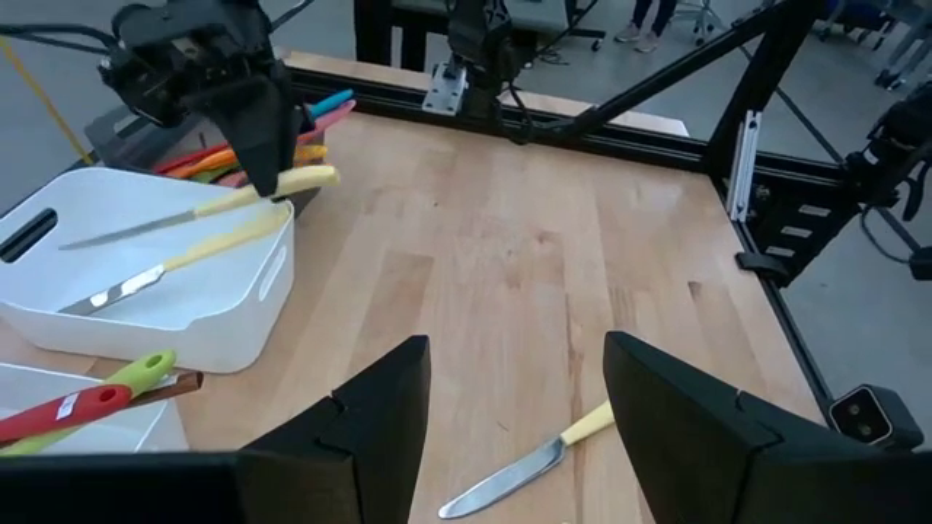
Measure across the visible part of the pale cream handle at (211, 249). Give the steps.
Physical size: about 10.7 cm
Edge pixels: (167, 271), (289, 211)
Size in the image = sqrt((289 - 167)^2 + (271 - 211)^2) = 136 px
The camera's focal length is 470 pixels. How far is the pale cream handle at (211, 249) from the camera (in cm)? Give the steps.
Depth = focal length * physical size / size in the image = 470 * 10.7 / 136 = 37.0 cm
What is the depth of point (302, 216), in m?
0.513
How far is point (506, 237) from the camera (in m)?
0.530
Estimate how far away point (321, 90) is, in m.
0.700
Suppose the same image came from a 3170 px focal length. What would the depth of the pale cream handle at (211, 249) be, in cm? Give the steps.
Depth = focal length * physical size / size in the image = 3170 * 10.7 / 136 = 249.4 cm
